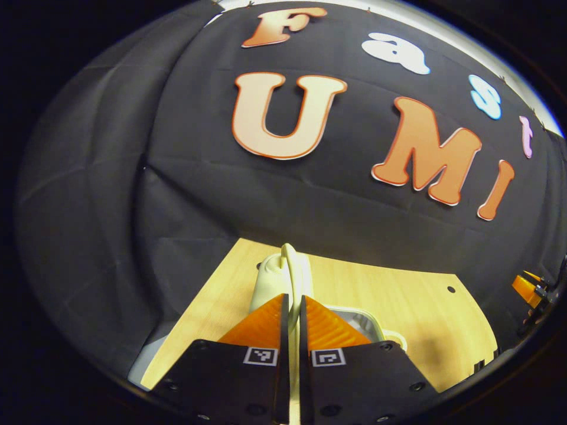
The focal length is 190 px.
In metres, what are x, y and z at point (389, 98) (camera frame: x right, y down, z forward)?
(0.277, -0.352, 0.352)

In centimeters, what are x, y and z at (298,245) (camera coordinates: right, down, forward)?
(5.4, 13.8, 66.7)

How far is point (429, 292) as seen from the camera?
522 millimetres

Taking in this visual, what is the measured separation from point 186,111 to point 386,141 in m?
0.60

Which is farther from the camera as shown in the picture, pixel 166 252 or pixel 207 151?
pixel 166 252

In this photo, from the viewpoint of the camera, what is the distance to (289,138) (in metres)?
0.46

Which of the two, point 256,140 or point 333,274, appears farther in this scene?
point 333,274

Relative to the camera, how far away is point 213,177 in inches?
22.25

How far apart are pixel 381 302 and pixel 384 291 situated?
0.226 ft

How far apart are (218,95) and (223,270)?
60.1 centimetres

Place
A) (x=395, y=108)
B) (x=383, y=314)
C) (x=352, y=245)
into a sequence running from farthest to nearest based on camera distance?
(x=352, y=245) → (x=383, y=314) → (x=395, y=108)

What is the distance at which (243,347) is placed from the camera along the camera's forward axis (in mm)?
63

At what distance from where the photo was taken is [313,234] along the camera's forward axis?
0.63 m

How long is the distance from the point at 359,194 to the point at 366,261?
1.100 feet

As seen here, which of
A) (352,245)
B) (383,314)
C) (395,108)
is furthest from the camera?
(352,245)

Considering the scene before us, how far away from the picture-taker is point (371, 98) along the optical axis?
365mm

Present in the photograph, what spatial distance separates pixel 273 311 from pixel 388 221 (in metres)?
0.57

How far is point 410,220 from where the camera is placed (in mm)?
533

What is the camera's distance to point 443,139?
36.3 cm

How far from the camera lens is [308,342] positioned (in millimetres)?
75

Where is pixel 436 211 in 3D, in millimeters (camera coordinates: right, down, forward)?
(533, -5, 497)

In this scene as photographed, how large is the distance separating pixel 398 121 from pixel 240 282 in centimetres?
68.9

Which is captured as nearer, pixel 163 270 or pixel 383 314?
pixel 383 314
